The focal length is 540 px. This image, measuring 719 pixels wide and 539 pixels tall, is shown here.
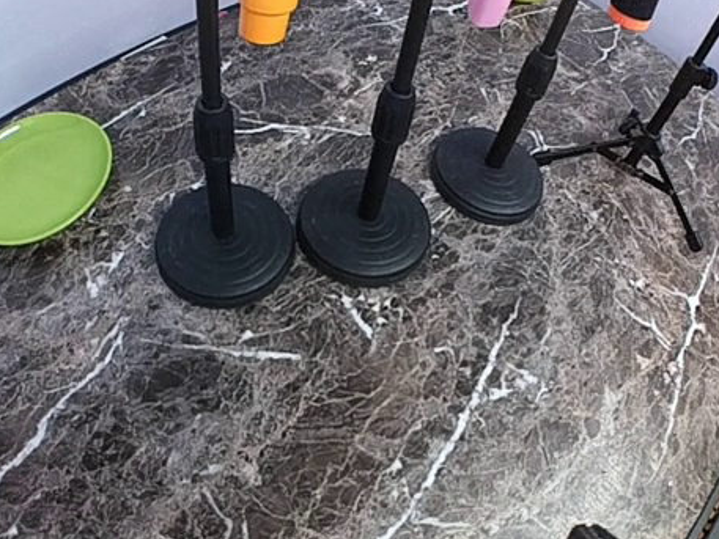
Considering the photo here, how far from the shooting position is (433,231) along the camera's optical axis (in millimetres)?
452

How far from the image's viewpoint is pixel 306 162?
47.1 cm

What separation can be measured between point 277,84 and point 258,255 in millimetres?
218

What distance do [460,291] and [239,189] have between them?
0.194m

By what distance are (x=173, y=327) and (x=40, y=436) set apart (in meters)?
0.127

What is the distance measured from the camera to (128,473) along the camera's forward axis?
0.316 metres

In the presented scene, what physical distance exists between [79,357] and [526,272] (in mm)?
361

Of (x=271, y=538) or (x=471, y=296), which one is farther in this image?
(x=471, y=296)

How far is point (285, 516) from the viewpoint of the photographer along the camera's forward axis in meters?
0.319

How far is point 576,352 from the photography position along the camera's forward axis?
16.23 inches

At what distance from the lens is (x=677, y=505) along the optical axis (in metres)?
0.354

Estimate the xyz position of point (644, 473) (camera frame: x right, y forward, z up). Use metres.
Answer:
(0.226, 0.365, -0.158)

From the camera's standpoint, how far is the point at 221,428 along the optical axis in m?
0.343

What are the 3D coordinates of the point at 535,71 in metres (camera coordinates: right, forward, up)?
(0.133, 0.374, 0.149)

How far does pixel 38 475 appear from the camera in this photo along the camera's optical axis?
11.90 inches

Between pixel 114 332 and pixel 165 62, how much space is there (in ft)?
1.016

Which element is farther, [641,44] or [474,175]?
[641,44]

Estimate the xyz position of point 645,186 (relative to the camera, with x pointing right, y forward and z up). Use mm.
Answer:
(313, 531, 92)

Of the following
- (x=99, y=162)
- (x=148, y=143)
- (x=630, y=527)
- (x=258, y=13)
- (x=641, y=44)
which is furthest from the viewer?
(x=641, y=44)

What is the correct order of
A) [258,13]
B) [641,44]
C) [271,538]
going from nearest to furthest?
1. [258,13]
2. [271,538]
3. [641,44]

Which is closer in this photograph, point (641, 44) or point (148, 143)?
point (148, 143)

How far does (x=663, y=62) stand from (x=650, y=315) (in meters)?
0.473

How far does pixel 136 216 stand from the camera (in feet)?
1.370
